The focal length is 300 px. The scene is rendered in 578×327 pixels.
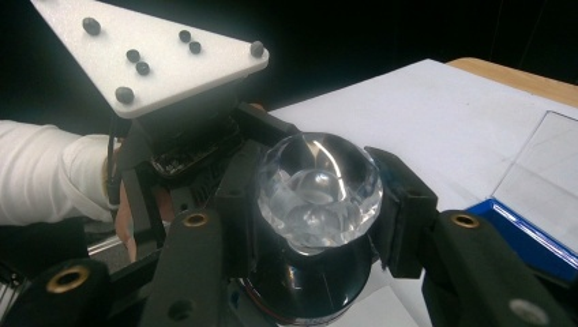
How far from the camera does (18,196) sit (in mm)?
249

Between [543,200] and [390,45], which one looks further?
[390,45]

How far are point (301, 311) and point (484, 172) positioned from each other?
0.299m

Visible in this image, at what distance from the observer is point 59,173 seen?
24.6 centimetres

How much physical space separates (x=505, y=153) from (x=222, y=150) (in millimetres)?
324

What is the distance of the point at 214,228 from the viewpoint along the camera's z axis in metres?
0.068

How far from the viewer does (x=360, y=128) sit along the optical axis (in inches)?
16.16

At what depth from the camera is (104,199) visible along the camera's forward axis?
0.243 m

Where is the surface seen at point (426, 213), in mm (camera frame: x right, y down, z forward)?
(35, 13, 75)

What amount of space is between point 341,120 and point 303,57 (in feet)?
2.544

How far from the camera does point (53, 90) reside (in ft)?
2.569

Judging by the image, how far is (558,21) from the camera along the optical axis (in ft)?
3.612

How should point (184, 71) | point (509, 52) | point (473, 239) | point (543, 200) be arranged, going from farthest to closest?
1. point (509, 52)
2. point (543, 200)
3. point (184, 71)
4. point (473, 239)

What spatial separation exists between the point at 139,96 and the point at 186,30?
33 mm

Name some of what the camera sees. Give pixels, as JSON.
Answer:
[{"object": "clear knob", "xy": [316, 187]}]

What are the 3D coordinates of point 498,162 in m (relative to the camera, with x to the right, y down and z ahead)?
(0.226, 0.000, 0.316)

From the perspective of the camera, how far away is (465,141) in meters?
0.354

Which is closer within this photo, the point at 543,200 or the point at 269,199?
the point at 269,199
